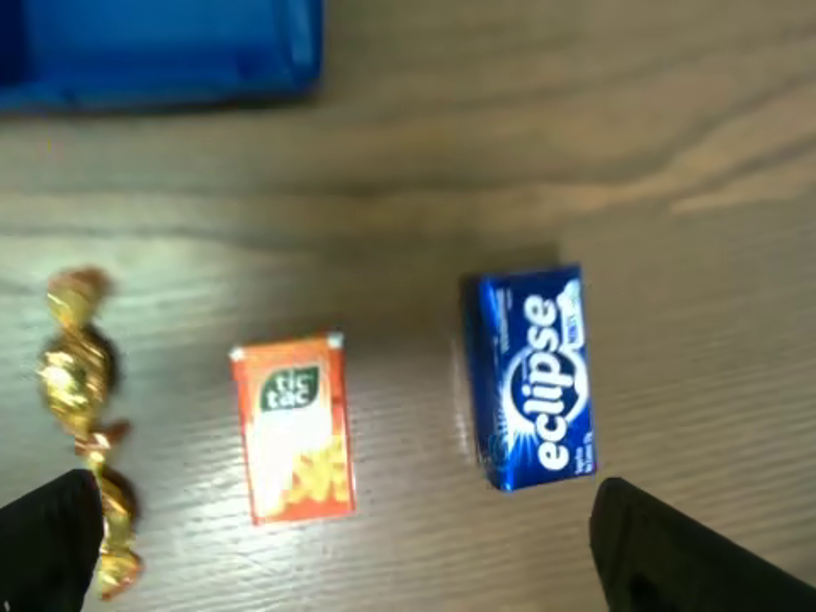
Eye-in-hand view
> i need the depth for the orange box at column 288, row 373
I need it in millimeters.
The orange box at column 288, row 373 sits about 180 millimeters away.
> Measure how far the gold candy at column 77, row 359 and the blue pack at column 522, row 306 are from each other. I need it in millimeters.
The distance is about 146 millimeters.
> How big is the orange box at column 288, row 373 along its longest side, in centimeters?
6 centimeters or so.
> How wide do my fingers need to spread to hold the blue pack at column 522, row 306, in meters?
I'd put it at 0.04 meters.
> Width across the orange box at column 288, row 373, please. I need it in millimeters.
Around 34 millimeters across.
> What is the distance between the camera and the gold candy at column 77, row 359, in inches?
7 inches, roughly.
